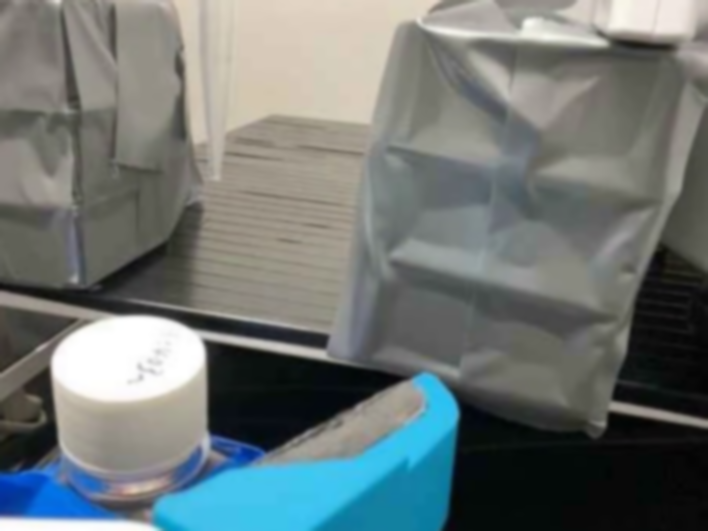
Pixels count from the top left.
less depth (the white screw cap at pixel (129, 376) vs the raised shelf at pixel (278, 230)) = The white screw cap
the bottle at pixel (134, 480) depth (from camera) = 17.3 cm
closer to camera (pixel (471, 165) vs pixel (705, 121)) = Pixel (471, 165)
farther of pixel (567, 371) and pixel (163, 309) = Pixel (163, 309)
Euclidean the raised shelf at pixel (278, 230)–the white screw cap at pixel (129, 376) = 21.9 cm
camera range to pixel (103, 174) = 27.5 cm
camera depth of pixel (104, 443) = 16.6 cm
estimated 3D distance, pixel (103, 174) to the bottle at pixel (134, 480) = 14.4 cm
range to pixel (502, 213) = 20.2 cm
